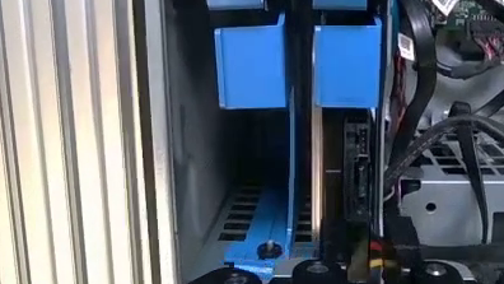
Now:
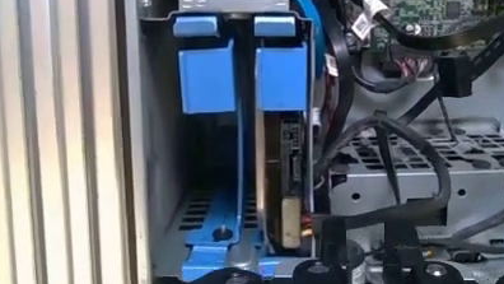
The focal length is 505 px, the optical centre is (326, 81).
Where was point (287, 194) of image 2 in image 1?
[350, 213]
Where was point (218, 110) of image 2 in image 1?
[264, 105]
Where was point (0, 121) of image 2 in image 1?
[33, 102]
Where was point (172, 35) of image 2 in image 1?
[206, 7]
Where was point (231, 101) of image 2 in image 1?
[280, 93]
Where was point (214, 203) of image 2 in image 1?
[260, 207]
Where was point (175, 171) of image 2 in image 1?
[215, 169]
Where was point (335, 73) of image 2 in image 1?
[409, 55]
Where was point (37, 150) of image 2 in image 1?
[72, 134]
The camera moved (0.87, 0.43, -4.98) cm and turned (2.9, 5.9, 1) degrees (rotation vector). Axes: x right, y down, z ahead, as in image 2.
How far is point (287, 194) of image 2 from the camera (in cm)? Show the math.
In image 1: (350, 213)
Lens distortion: small
Corrected for the turn = (350, 213) rotated by (-2.9, -5.9, -1) degrees = (300, 241)
Parallax in y = 241 - 194 = 47 px
Pixels from centre = 241 - 81 = 160 px
Depth = (focal length · move down - pixels from centre · move ahead) / parallax = (505 · 0.43 - 160 · (-4.98)) / 47 = (217.15 - (-796.8)) / 47 = 1013.95 / 47 = 21.6 cm
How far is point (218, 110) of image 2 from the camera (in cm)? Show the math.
In image 1: (264, 105)
Lens distortion: small
Corrected for the turn = (264, 105) rotated by (-2.9, -5.9, -1) degrees = (211, 133)
Parallax in y = 133 - 110 = 23 px
Pixels from centre = 133 - 81 = 52 px
Depth = (focal length · move down - pixels from centre · move ahead) / parallax = (505 · 0.43 - 52 · (-4.98)) / 23 = (217.15 - (-258.96)) / 23 = 476.11 / 23 = 20.7 cm
